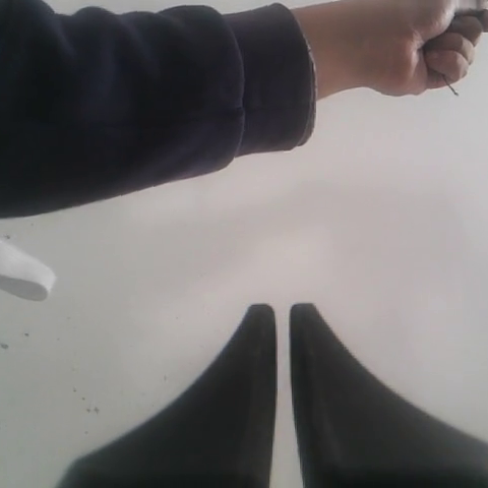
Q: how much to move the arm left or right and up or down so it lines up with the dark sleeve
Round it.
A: 7cm left and 5cm up
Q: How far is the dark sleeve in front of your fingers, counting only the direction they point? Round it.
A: 8cm
